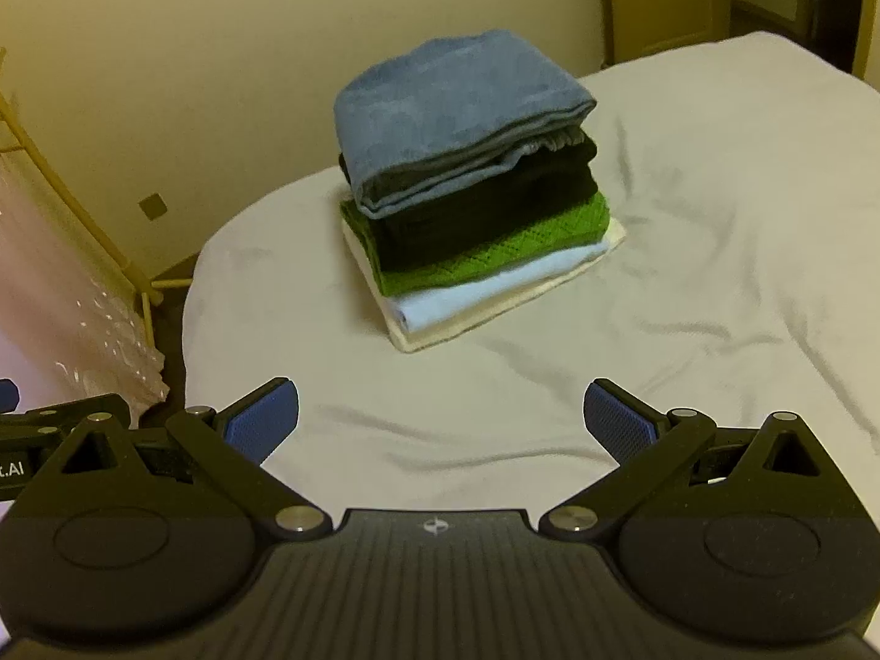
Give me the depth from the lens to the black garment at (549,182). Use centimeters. 45.4
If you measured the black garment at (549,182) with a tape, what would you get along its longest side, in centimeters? 23.4
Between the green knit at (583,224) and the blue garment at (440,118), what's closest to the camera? blue garment
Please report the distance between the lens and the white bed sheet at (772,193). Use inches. 20.1
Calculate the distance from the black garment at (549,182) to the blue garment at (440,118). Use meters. 0.130
